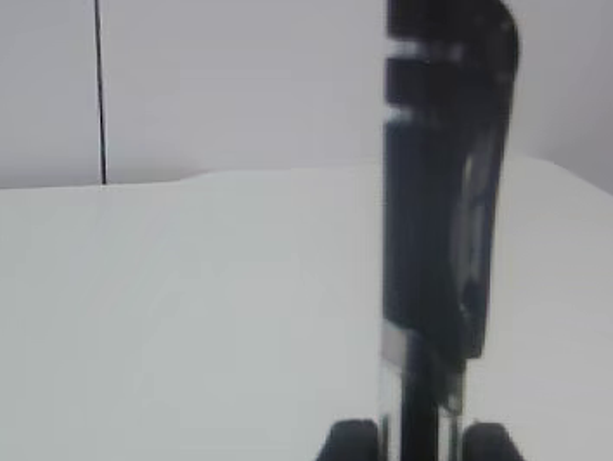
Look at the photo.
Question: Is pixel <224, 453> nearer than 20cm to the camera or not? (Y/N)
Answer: N

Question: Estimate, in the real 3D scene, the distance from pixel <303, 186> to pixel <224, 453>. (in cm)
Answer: Roughly 42.6cm

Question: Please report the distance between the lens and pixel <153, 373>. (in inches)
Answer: Roughly 20.7in

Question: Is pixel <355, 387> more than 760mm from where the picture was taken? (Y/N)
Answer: N

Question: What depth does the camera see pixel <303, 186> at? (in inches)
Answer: Roughly 33.3in

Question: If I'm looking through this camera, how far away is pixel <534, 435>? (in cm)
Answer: Roughly 47.6cm

